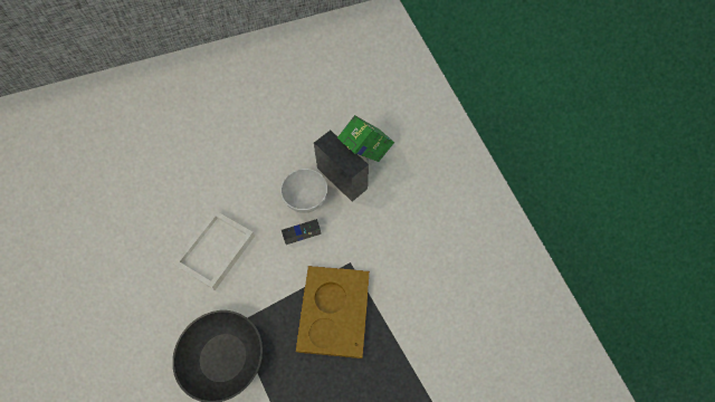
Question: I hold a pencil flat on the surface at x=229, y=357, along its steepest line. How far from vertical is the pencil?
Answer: about 90°

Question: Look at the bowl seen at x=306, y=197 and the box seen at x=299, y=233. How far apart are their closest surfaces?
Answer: about 1.5cm

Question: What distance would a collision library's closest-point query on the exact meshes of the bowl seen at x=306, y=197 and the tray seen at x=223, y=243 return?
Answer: about 7.3cm

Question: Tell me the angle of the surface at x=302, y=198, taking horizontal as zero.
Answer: about 1°

